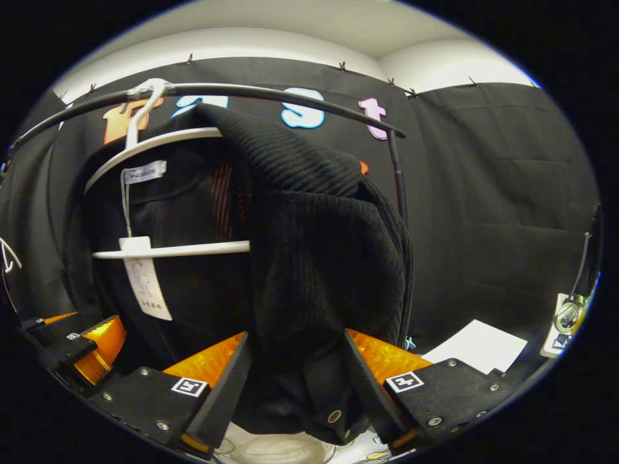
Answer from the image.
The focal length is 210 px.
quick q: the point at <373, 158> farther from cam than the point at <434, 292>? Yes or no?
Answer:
no
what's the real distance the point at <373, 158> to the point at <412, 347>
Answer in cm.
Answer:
146.0 cm
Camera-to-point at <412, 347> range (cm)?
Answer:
115.8 cm
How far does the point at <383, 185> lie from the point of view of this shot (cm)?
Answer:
95.0 cm
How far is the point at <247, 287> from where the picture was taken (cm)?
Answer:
12.7 cm
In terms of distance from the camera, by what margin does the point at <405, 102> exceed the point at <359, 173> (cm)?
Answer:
89.6 cm
